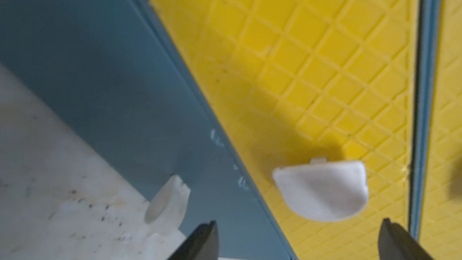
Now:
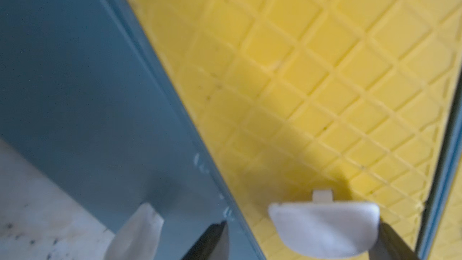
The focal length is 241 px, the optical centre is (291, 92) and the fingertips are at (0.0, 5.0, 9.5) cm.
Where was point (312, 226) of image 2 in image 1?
[312, 189]
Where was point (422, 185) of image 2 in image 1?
[403, 149]
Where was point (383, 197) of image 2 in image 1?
[371, 162]
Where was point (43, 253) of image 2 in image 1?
[98, 215]
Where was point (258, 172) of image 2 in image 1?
[263, 143]
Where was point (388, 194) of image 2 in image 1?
[375, 160]
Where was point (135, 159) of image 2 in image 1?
[164, 138]
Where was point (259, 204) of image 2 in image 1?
[266, 173]
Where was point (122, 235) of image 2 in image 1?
[156, 202]
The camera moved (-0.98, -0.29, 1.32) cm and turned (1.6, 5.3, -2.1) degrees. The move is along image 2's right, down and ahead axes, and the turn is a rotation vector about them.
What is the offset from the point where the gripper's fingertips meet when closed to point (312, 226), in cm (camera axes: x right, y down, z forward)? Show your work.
Match in image 1: (312, 189)
Lens distortion: small
Without the rotation = (312, 189) rotated by (-1.6, -5.3, 2.1) degrees = (286, 197)
Parallax in y = 197 - 226 = -29 px
Pixels from centre = 197 - 92 = 105 px
Depth = (focal length * move down - pixels from centre * move ahead) / parallax = (241 * (-0.29) - 105 * 1.32) / (-29) = (-69.89 - 138.6) / (-29) = -208.49 / (-29) = 7.2 cm
Right of the camera ~ 0.6 cm
Down from the camera ~ 3.7 cm
Offset = (right, down, depth) - fingertips = (0.6, 3.7, 7.2) - (0.0, 5.0, 9.5) = (0.6, -1.3, -2.3) cm
If I closed now, would that point be between the fingertips? no
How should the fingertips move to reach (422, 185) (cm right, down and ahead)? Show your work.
Match in image 1: (403, 149)
Lens distortion: small
Without the rotation = (403, 149) rotated by (-1.6, -5.3, 2.1) degrees = (375, 157)
Parallax in x = 375 - 422 = -47 px
Pixels from centre = 375 - 291 = 84 px
Depth = (focal length * move right - pixels from centre * move ahead) / parallax = (241 * (-0.98) - 84 * 1.32) / (-47) = (-236.18 - 110.88) / (-47) = -347.06 / (-47) = 7.4 cm
Right of the camera ~ 4.0 cm
Down from the camera ~ 2.6 cm
Offset = (right, down, depth) - fingertips = (4.0, 2.6, 7.4) - (0.0, 5.0, 9.5) = (4.0, -2.4, -2.1) cm
If I closed now, would that point be between the fingertips? no
